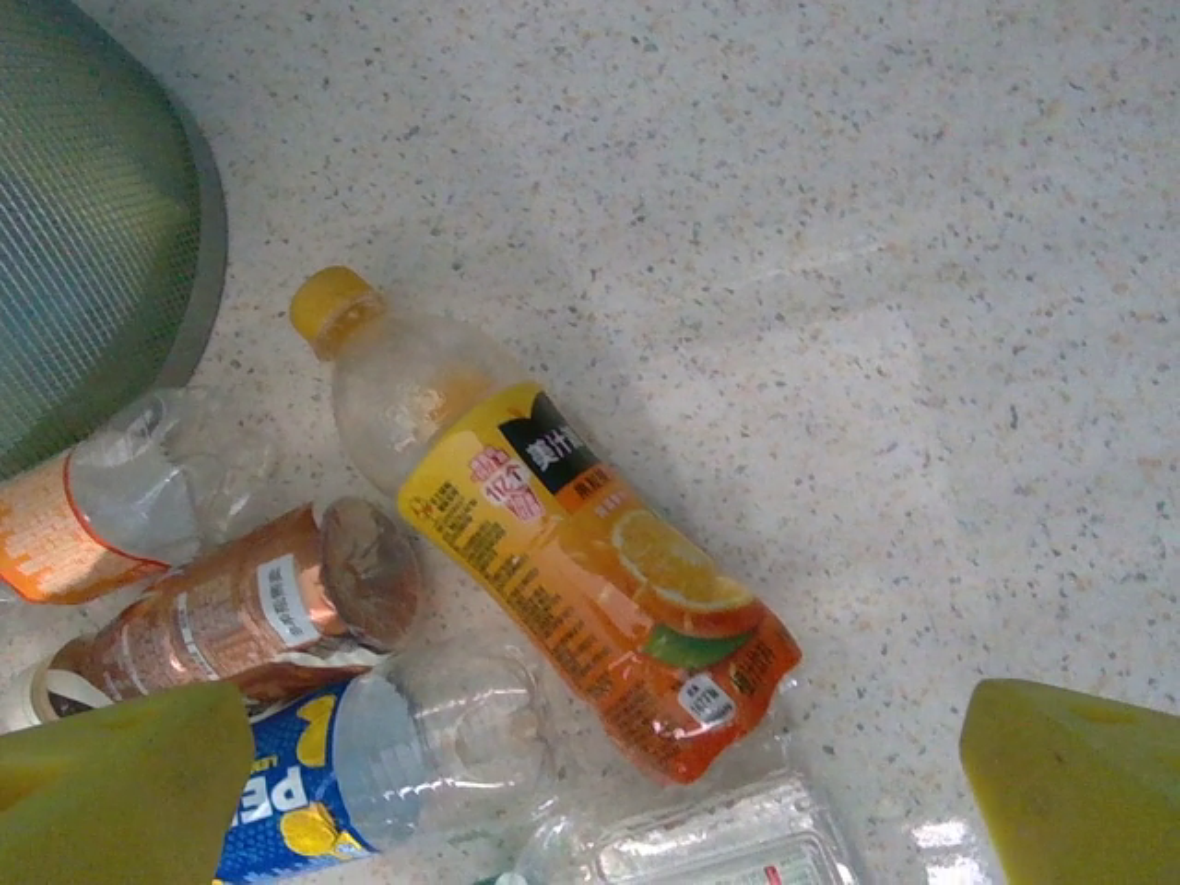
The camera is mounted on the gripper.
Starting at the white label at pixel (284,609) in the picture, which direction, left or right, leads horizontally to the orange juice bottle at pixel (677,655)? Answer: Right
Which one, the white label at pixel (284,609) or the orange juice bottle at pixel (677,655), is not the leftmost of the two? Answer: The orange juice bottle
